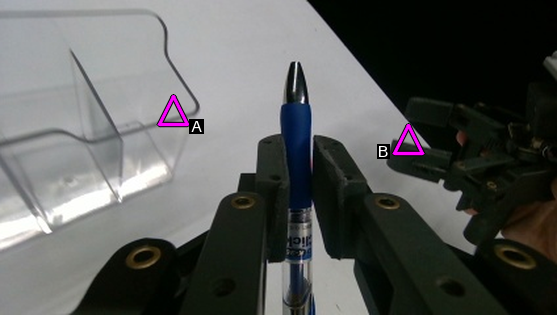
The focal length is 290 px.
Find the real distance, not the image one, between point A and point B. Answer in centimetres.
33.2
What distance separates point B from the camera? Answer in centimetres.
39.6
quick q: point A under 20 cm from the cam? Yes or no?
Yes.
